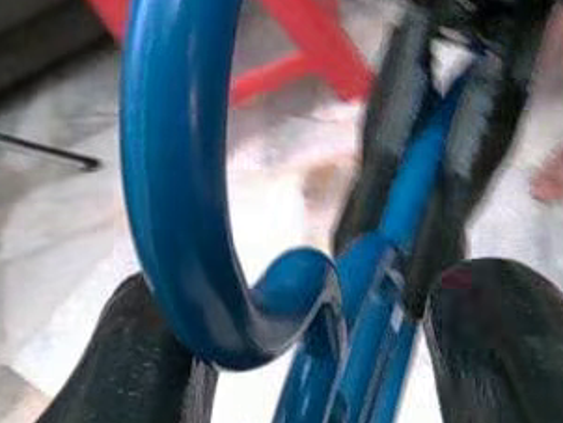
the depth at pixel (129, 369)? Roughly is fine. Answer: approx. 0.07 m
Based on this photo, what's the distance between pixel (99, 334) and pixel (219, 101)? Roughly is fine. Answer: approx. 0.03 m
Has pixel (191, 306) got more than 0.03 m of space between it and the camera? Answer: yes
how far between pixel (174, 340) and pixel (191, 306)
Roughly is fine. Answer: approx. 0.01 m
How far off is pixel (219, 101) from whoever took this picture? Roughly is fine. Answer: approx. 0.06 m
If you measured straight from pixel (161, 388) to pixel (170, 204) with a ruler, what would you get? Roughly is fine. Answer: approx. 0.02 m
